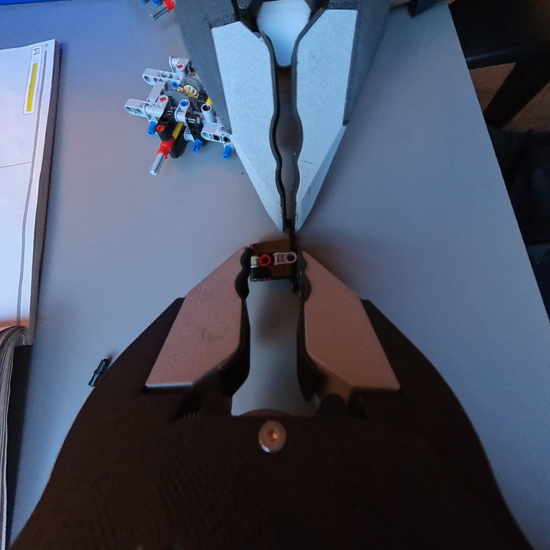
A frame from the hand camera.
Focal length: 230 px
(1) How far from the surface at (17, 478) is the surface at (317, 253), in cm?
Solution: about 22.6 cm
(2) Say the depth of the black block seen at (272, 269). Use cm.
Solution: about 14.6 cm
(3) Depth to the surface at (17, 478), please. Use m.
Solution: about 0.135 m
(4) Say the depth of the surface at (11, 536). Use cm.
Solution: about 12.9 cm
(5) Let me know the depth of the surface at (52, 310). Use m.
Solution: about 0.158 m
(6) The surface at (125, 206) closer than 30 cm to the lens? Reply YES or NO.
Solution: YES
